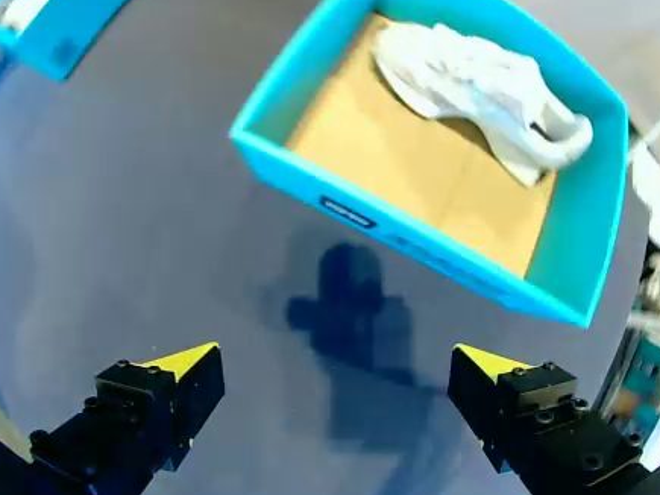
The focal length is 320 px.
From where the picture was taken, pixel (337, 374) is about 0.357 m away.
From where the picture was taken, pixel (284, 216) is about 0.356 m away.
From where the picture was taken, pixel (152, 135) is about 0.346 m away.
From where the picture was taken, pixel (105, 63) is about 0.340 m away.
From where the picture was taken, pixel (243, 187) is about 0.353 m away.
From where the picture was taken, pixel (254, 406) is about 0.350 m away.
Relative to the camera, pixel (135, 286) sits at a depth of 0.342 m.
